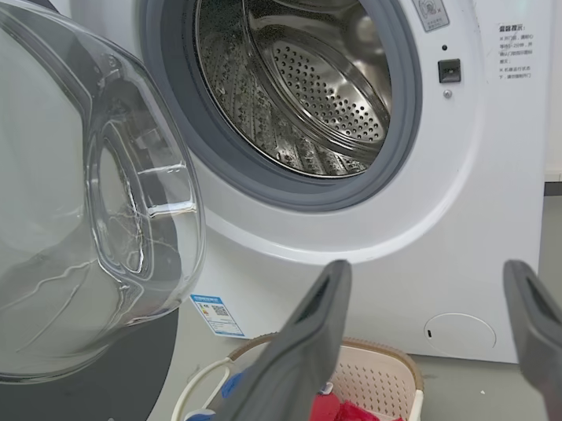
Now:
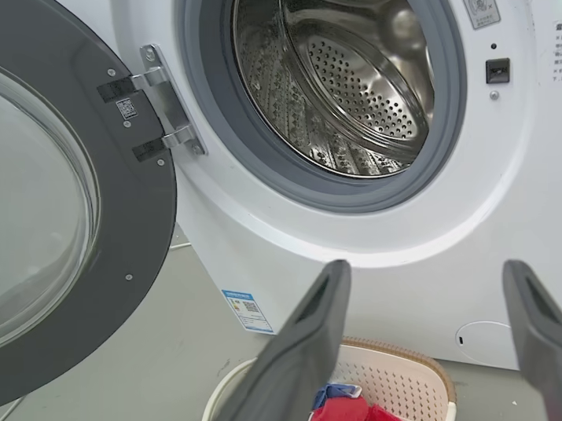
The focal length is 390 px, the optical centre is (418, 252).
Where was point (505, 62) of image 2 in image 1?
[455, 62]
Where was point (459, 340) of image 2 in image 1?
[427, 333]
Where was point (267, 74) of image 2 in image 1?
[232, 78]
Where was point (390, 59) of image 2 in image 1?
[354, 64]
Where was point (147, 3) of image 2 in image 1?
[108, 8]
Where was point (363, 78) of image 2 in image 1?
[329, 83]
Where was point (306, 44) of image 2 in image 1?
[271, 49]
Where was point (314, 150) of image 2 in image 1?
[282, 153]
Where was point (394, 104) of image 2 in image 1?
[361, 108]
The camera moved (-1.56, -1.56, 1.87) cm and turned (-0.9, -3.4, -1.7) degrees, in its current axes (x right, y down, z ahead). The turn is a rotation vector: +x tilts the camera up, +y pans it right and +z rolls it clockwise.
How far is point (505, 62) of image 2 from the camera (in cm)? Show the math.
Same point in image 1: (455, 62)
Lens distortion: small
Corrected for the turn = (455, 62) rotated by (0.9, 3.4, 1.7) degrees = (485, 54)
Disparity in x = 485 - 505 = -20 px
Pixels from centre = 485 - 418 = 67 px
Depth = (focal length * move right - pixels from centre * move ahead) / disparity = (390 * (-1.56) - 67 * 1.87) / (-20) = (-608.4 - 125.29) / (-20) = -733.69 / (-20) = 36.7 cm
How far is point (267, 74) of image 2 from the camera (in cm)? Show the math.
Same point in image 1: (232, 78)
Lens distortion: small
Corrected for the turn = (232, 78) rotated by (0.9, 3.4, 1.7) degrees = (264, 70)
Disparity in y = 70 - 74 = -4 px, too small to triangulate
Depth ~ 73.0 cm
